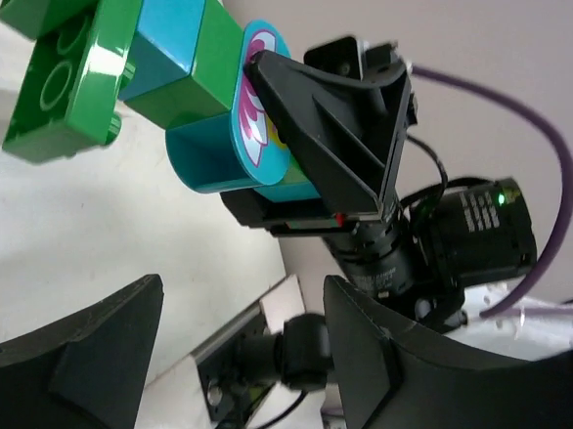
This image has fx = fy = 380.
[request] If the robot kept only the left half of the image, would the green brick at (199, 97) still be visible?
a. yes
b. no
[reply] a.
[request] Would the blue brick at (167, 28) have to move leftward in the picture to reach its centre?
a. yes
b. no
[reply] b.
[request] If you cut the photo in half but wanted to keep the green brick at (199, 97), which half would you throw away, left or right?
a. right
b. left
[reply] a.
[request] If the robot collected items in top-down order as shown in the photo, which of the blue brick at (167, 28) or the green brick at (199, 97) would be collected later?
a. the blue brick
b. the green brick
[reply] b.
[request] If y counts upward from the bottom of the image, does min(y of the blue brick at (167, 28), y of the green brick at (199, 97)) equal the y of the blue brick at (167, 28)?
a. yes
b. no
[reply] b.
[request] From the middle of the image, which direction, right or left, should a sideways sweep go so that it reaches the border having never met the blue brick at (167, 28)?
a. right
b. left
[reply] a.
